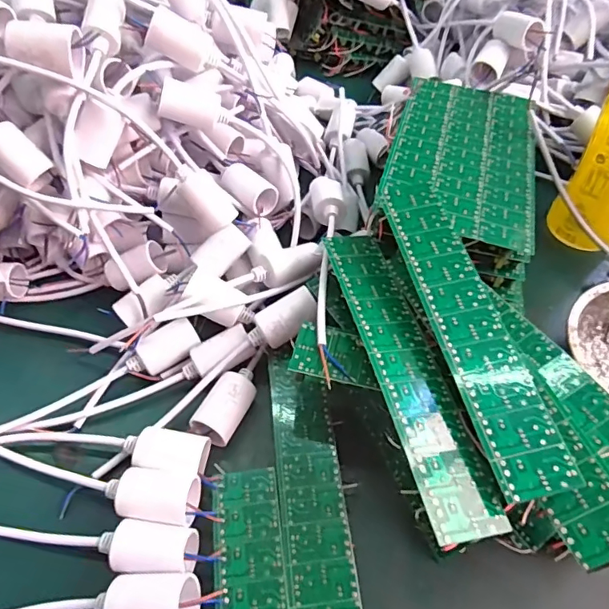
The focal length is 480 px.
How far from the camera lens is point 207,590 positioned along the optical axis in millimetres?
266

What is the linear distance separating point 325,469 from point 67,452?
0.174 metres

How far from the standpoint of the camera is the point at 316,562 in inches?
10.74

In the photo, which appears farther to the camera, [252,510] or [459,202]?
[459,202]

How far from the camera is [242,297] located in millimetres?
355

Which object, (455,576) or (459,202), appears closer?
(455,576)

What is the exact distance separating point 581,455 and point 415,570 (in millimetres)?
116

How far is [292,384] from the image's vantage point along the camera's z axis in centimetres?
33.7

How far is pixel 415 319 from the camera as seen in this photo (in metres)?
0.297

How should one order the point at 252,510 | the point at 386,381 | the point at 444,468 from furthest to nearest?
the point at 252,510 → the point at 386,381 → the point at 444,468

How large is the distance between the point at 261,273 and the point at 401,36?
446 millimetres

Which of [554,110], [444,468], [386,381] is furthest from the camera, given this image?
[554,110]

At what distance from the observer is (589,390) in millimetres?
272

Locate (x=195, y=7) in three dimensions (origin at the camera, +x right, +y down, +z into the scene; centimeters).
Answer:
(-8.6, -23.4, 38.2)

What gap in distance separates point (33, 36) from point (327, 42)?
16.10 inches

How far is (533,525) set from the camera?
0.256 m

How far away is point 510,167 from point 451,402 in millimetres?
216

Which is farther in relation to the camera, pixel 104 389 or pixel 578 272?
pixel 578 272

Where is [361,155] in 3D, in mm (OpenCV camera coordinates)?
(58, -152, 494)

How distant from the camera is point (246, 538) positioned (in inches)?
11.05

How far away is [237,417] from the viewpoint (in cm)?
32.8

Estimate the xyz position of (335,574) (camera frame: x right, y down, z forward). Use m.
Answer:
(0.017, 0.150, 0.269)

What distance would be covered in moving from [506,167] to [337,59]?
13.82 inches
